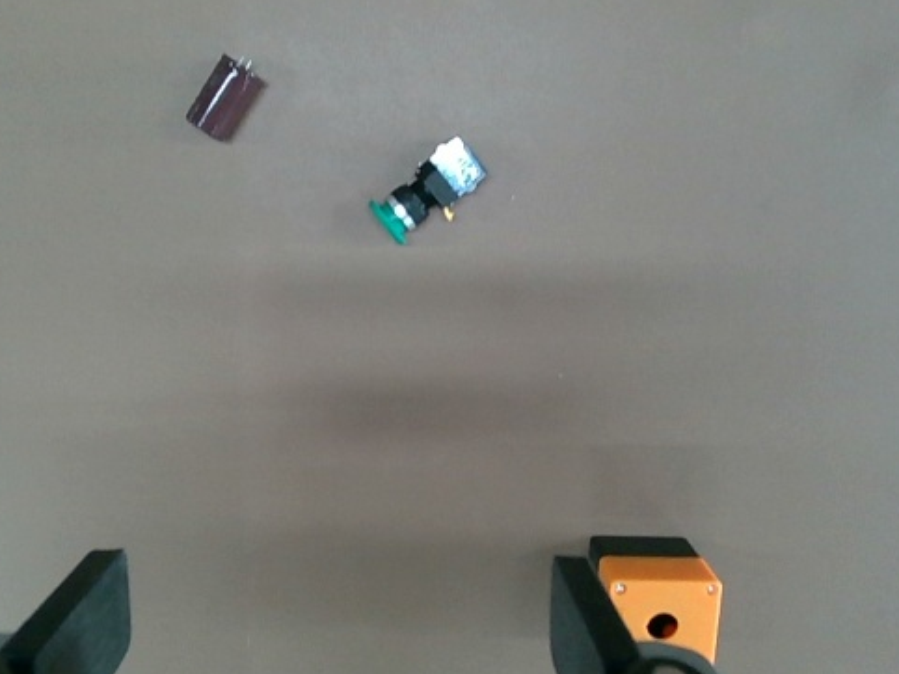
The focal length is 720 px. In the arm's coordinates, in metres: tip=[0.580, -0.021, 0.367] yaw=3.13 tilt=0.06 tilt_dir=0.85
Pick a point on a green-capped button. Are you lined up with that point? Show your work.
Green-capped button: pixel (427, 194)
Where the gripper would land: (392, 310)
Offset right in the picture ≈ 0.025 m
Offset up in the picture ≈ 0.083 m
Picture right, in the arm's axes = (cos(yaw), sin(yaw)) = (cos(3.13), sin(3.13)) = (-1.000, 0.012)
Picture up, in the arm's axes = (-sin(yaw), cos(yaw)) = (-0.012, -1.000)
Move = offset right · picture right + offset up · picture up = 0.025 · (-1.000, 0.012) + 0.083 · (-0.012, -1.000) = (-0.026, -0.083) m
Goal = tip + move = (0.580, -0.021) + (-0.026, -0.083) = (0.554, -0.104) m
Length of the move = √((-0.026)² + (-0.083)²) = 0.087 m
Lined up (within 0.02 m)? 0.087 ≥ 0.02, so no
